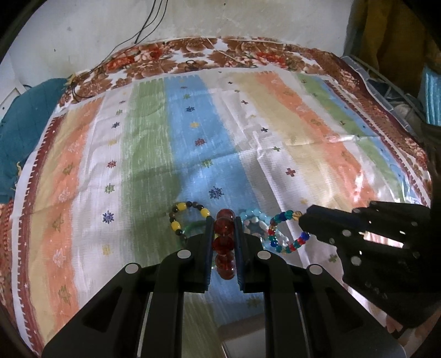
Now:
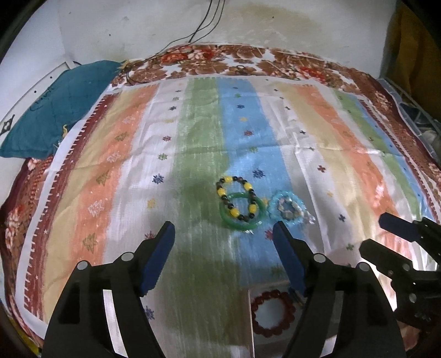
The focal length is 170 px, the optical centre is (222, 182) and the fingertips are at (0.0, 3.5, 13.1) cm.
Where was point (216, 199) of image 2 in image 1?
[172, 234]
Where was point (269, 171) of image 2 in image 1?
[228, 187]
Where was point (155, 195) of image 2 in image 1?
[108, 238]
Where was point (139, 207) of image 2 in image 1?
[96, 255]
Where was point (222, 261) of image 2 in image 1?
[191, 302]
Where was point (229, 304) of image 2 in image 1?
[210, 344]
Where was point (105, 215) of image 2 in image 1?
[68, 265]
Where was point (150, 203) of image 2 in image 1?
[104, 248]
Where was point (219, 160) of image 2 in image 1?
[169, 184]
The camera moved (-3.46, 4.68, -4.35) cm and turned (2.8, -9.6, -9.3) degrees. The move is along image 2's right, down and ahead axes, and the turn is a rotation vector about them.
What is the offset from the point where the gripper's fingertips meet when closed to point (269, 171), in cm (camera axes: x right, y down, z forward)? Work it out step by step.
Match in image 1: (228, 187)
Lens distortion: small
Corrected for the turn = (228, 187) rotated by (-2.8, 9.6, 9.3) degrees = (255, 199)
Parallax in y = 199 - 171 = 28 px
Pixels from centre = 199 - 182 = 17 px
Depth = (focal length · move down - pixels from centre · move ahead) / parallax = (170 · 4.68 - 17 · (-4.35)) / 28 = (795.6 - (-73.95)) / 28 = 869.55 / 28 = 31.1 cm
Right of the camera = (x - centre x) · depth / focal length = (269 - 222) · 31.1 / 170 = 8.6 cm
Down from the camera = (y - centre y) · depth / focal length = (171 - 182) · 31.1 / 170 = -2.0 cm
Offset = (right, down, depth) - fingertips = (8.6, -2.0, 31.1) - (0.0, 3.5, 13.1) = (8.6, -5.5, 18.0) cm
Would closing now pinch that exact spot? no
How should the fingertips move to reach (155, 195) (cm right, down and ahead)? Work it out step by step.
Match in image 1: (108, 238)
Lens distortion: too large to triangulate
Depth ≈ 26.9 cm
Right of the camera ≈ -11.3 cm
Down from the camera ≈ 2.1 cm
Offset = (right, down, depth) - fingertips = (-11.3, 2.1, 26.9) - (0.0, 3.5, 13.1) = (-11.3, -1.4, 13.8) cm
Would closing now pinch that exact spot? no
